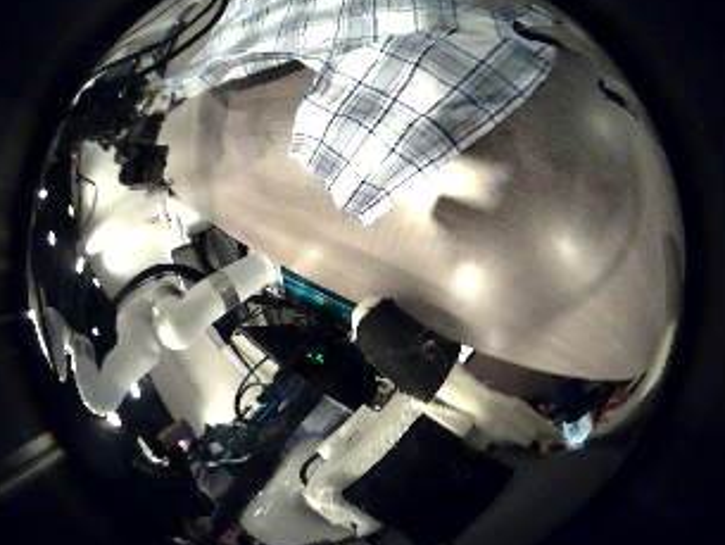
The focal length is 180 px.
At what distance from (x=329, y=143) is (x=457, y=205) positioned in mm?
120

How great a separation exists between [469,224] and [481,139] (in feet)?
0.221

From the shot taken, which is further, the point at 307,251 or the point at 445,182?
the point at 307,251

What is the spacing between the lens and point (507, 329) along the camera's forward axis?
15.5 centimetres

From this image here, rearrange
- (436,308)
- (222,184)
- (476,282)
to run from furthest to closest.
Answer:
(222,184) > (436,308) > (476,282)

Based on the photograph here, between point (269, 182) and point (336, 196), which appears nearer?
point (336, 196)

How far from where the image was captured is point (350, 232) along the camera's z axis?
0.611ft

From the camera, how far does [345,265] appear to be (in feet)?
0.699

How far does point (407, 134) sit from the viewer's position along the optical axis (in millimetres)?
105

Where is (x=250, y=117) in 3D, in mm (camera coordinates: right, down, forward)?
(-147, -205, 159)

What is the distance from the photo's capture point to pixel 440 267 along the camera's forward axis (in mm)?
160

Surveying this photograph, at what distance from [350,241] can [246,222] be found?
0.214 metres

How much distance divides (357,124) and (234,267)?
41.1cm

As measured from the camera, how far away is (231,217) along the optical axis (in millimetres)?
288

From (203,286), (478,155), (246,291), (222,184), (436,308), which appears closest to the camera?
(478,155)

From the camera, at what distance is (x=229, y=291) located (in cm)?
33.7

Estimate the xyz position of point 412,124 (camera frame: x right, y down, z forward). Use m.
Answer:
(0.036, -0.102, 0.099)

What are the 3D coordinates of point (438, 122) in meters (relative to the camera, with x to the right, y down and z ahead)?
(0.053, -0.100, 0.091)

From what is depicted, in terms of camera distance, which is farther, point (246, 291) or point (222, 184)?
point (246, 291)

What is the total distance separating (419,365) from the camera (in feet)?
0.522

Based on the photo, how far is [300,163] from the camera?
0.163m

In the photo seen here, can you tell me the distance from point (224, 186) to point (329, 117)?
0.875 ft

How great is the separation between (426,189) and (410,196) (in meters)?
0.015
